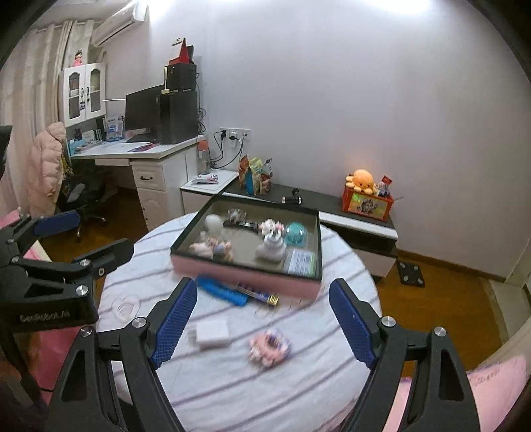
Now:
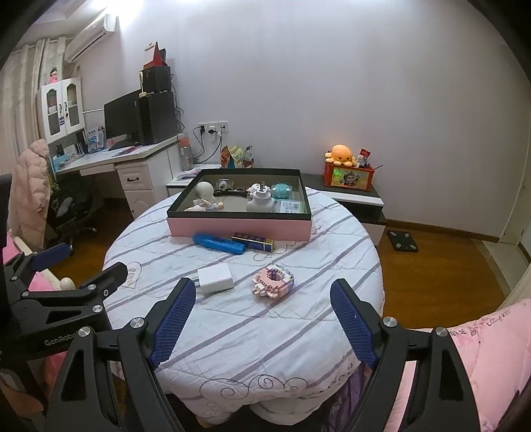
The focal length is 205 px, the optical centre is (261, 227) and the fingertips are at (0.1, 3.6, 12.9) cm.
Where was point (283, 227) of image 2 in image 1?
[290, 285]
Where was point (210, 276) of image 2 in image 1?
[208, 331]
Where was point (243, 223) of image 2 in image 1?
[249, 276]
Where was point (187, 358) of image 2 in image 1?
[179, 407]
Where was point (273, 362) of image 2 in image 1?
[257, 423]
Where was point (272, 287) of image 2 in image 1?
[268, 354]
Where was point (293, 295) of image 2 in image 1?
[287, 363]
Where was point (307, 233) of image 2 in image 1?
[314, 294]
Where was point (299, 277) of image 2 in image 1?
[297, 344]
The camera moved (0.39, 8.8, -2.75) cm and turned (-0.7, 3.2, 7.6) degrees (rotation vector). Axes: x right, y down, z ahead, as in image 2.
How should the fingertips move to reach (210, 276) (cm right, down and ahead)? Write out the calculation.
Same point in image 1: (208, 331)
Lens distortion: too large to triangulate
Estimated depth ≈ 29.0 cm
Right of the camera ≈ -7.5 cm
Down from the camera ≈ 7.1 cm
Offset = (right, down, depth) - fingertips = (-7.5, 7.1, 29.0) - (0.1, 3.6, 12.9) = (-7.6, 3.5, 16.1) cm
Would closing now pinch that exact spot? no
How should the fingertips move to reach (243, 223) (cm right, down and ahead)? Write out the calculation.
Same point in image 1: (249, 276)
Lens distortion: small
Corrected for the turn = (249, 276) rotated by (0.7, -3.2, -7.6) degrees = (244, 275)
Shift in y = 275 - 223 = 52 px
Pixels from centre = 275 - 227 = 48 px
Depth = (focal length · move down - pixels from centre · move ahead) / shift = (205 · 8.8 - 48 · (-2.75)) / 52 = (1804 - (-132)) / 52 = 1936 / 52 = 37.2 cm
Right of the camera = (x - centre x) · depth / focal length = (243 - 261) · 37.2 / 205 = -3.3 cm
Down from the camera = (y - centre y) · depth / focal length = (223 - 227) · 37.2 / 205 = -0.7 cm
Offset = (right, down, depth) - fingertips = (-3.3, -0.7, 37.2) - (0.1, 3.6, 12.9) = (-3.4, -4.3, 24.3) cm
Would closing now pinch that exact spot? no
